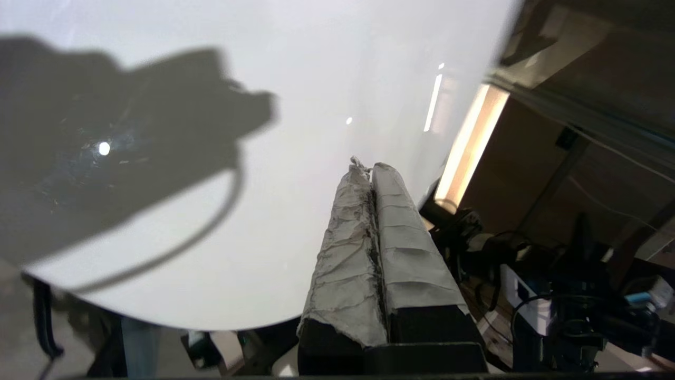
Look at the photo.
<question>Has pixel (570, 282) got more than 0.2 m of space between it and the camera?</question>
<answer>yep</answer>
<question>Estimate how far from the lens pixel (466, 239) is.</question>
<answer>62.5 cm</answer>
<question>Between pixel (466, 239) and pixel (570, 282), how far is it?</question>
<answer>17.1 cm</answer>
